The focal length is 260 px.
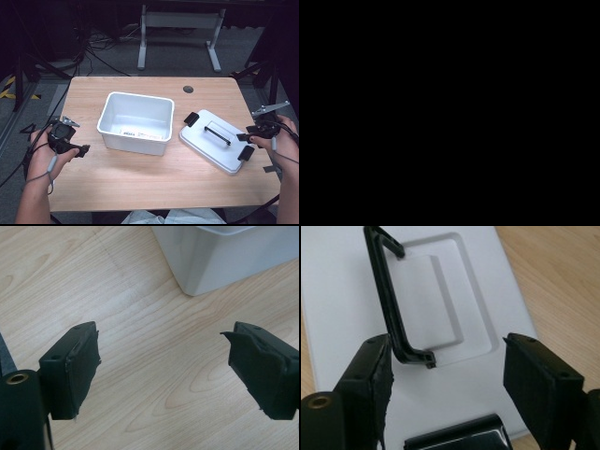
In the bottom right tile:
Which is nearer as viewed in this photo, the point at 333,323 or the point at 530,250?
the point at 333,323

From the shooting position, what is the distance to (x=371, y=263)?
16.9 cm

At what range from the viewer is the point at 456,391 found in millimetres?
195

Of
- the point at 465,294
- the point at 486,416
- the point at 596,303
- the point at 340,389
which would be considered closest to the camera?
the point at 340,389

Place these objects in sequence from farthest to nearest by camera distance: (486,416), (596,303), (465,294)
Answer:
1. (596,303)
2. (465,294)
3. (486,416)

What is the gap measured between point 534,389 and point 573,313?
18.9cm

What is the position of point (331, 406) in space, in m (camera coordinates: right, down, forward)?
(-0.030, 0.017, 0.063)

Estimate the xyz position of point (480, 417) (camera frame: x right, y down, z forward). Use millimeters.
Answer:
(21, 58, 193)

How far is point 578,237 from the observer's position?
269mm

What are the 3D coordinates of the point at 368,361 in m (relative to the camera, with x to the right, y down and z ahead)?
(-0.026, 0.007, 0.081)

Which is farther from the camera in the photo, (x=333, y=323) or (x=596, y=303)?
(x=596, y=303)

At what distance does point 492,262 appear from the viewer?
8.80 inches

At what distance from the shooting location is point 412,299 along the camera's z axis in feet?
0.688

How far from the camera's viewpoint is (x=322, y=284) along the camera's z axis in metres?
0.206

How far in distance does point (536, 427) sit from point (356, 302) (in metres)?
0.170

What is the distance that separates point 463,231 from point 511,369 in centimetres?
16.7

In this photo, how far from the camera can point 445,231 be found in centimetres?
22.6

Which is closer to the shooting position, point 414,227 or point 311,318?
point 311,318

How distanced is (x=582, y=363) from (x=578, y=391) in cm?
18.1

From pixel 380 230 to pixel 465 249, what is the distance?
0.249 feet

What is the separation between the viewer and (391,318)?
16.0 cm

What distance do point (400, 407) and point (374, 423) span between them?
0.392ft

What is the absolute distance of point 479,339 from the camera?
8.29 inches
